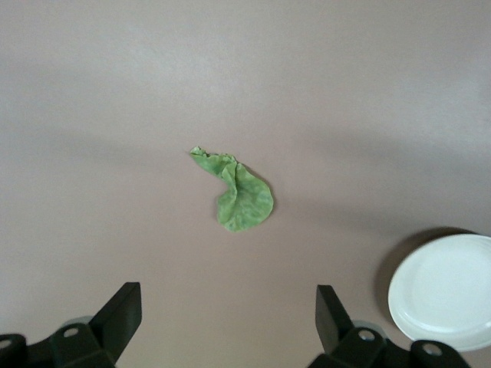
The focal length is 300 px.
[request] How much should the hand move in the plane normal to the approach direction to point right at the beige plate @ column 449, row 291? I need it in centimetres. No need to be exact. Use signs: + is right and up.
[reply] (32, -12)
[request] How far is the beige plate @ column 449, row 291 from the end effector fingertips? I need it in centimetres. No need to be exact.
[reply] 44
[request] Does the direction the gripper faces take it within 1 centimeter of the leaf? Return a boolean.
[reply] false
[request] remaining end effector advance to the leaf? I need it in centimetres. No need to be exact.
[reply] 29
